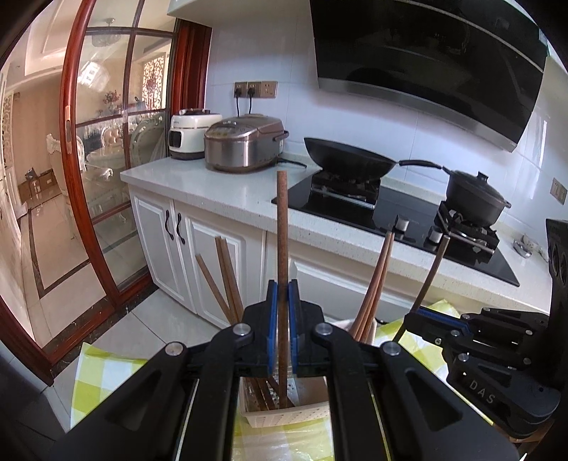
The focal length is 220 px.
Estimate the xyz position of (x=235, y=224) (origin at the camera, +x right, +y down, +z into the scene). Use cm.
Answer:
(-13.6, -2.6, 61.0)

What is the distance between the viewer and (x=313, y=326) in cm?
8.3

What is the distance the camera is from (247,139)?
0.71m

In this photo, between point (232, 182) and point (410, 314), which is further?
point (232, 182)

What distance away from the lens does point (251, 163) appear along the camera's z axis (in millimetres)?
783

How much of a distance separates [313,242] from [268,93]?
0.86 metres

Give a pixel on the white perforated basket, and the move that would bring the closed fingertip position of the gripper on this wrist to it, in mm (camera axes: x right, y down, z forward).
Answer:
(284,415), offset (1, 123, 11)

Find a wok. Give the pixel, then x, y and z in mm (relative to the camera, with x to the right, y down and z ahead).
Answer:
(348, 156), at (175, -207, 543)

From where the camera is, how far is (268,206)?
0.56 metres

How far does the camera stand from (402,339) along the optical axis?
0.34m

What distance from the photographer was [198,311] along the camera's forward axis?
3.311 ft

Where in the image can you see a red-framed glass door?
[107,160]

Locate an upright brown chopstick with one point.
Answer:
[282, 220]

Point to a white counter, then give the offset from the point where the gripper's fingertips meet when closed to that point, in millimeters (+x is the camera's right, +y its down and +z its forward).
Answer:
(213, 188), offset (-217, -176, 520)

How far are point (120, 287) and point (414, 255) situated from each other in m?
1.51

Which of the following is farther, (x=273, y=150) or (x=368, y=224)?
(x=273, y=150)

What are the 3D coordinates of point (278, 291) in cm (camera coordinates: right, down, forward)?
(-0.2, 3.2, 11.7)

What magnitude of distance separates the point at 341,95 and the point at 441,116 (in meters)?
0.45

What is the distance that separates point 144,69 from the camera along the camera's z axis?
75.2cm

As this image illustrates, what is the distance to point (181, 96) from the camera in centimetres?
102.4

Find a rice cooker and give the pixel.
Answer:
[245, 145]

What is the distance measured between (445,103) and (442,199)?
1.397 ft
